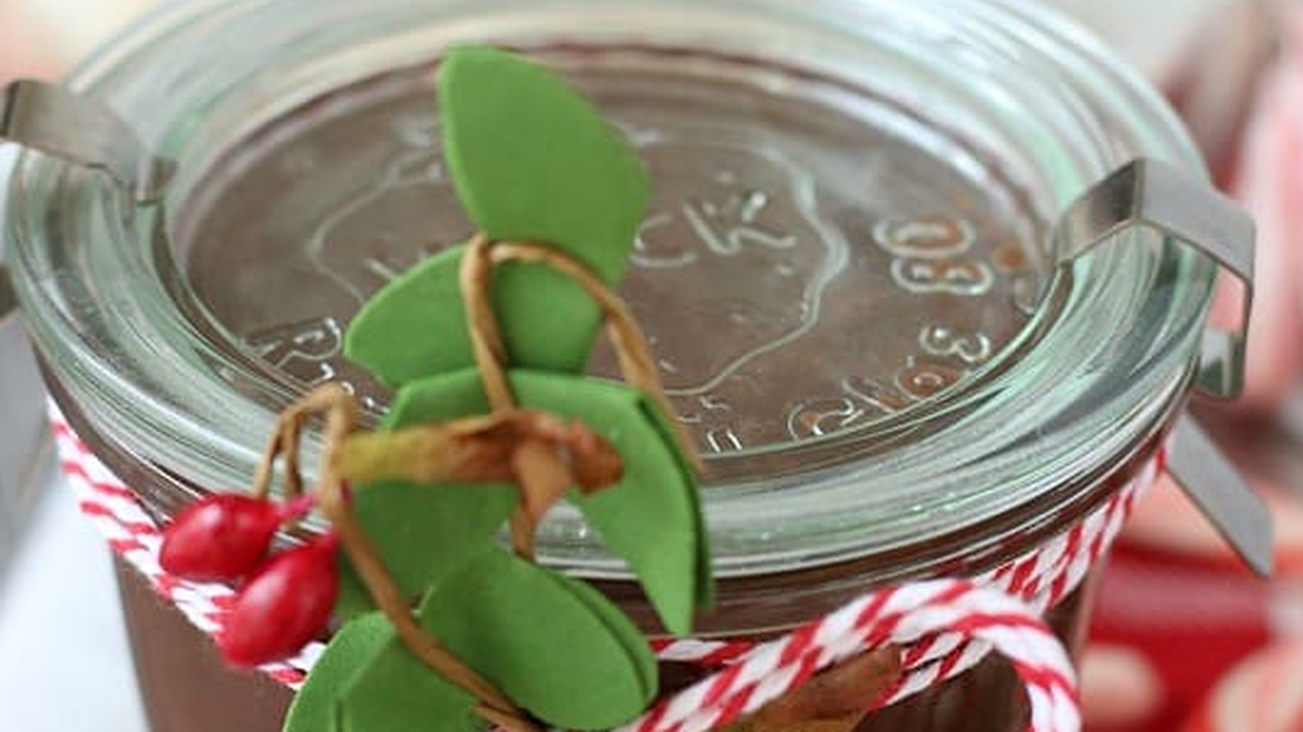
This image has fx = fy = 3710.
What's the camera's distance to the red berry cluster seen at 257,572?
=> 258 mm
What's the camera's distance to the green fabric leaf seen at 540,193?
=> 255 mm
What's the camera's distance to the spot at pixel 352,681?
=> 258 mm
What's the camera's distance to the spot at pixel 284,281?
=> 310 mm
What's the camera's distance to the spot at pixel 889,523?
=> 274 mm
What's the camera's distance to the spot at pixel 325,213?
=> 320 mm
